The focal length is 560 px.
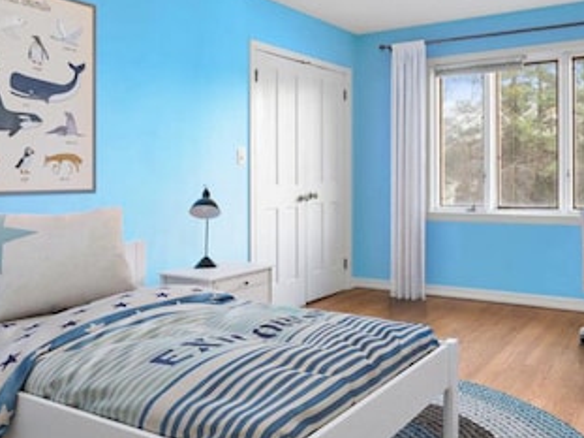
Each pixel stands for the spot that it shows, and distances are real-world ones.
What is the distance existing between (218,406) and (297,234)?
3.33 meters

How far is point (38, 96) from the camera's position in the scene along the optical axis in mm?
3050

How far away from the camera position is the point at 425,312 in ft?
14.7

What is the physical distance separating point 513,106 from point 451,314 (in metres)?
1.89

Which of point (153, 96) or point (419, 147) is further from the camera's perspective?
point (419, 147)

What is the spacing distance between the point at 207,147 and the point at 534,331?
2.63 meters

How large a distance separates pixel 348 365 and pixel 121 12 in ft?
8.49

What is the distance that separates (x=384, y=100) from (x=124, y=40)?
2590 millimetres

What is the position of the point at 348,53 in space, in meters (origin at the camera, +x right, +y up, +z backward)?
(0.56, 1.61, -5.29)

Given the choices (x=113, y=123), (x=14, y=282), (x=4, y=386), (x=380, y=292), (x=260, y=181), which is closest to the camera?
(x=4, y=386)

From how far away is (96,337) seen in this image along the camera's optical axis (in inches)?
84.8

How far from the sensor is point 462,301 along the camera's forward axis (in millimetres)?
4810

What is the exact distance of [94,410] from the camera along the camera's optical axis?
5.77ft

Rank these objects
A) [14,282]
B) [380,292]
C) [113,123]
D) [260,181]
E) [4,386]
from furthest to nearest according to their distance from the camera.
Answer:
[380,292] → [260,181] → [113,123] → [14,282] → [4,386]

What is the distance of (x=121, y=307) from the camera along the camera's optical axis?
8.20 ft

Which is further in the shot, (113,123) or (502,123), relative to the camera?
(502,123)

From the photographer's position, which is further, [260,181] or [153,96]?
[260,181]

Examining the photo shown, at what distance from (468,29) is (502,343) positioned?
2.75 metres

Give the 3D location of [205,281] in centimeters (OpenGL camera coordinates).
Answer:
(-46, -34, -329)

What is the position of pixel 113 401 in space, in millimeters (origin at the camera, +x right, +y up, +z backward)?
(-486, -509, -1723)

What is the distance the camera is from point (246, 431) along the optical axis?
1.44 meters

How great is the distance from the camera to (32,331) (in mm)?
2311

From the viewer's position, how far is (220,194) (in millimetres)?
4049
